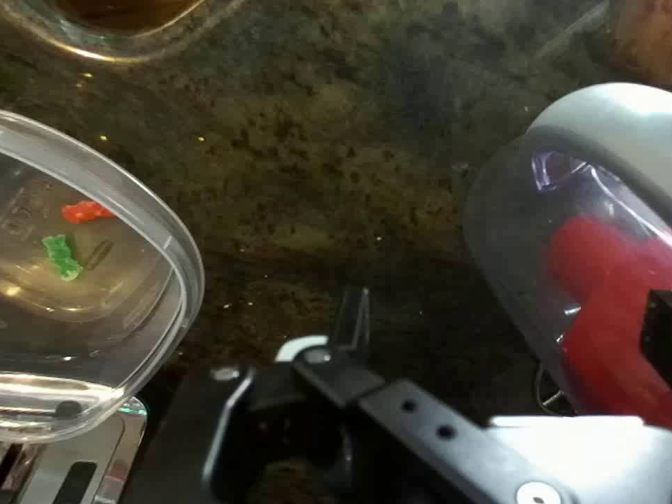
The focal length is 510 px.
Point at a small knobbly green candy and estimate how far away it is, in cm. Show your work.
Position in the image: (61, 257)
Edges: (51, 236), (73, 279)
Span in the image = √((73 - 51)² + (279 - 236)²) = 48 px
Actual span ≈ 2.9 cm
Depth = focal length · actual span / span in the image = 510 · 2.9 / 48 = 30.8 cm
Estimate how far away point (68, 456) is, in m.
0.30
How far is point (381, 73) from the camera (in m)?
0.32
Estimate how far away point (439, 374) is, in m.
0.45
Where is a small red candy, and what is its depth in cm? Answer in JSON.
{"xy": [86, 212], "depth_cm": 30.9}
